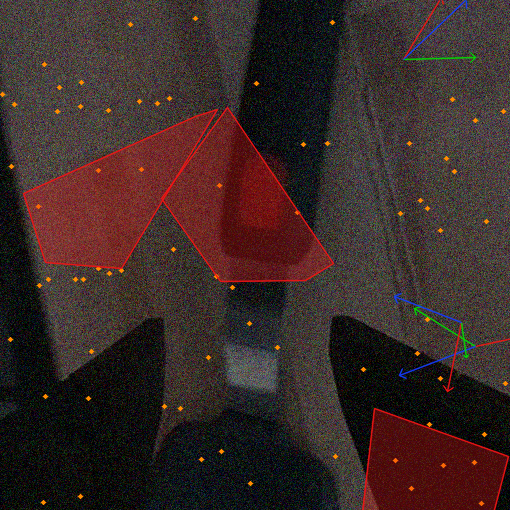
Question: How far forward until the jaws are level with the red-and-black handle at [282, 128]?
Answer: 0.027 metres

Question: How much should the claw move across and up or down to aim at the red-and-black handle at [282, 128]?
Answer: right: 0.008 metres / up: 0.045 metres

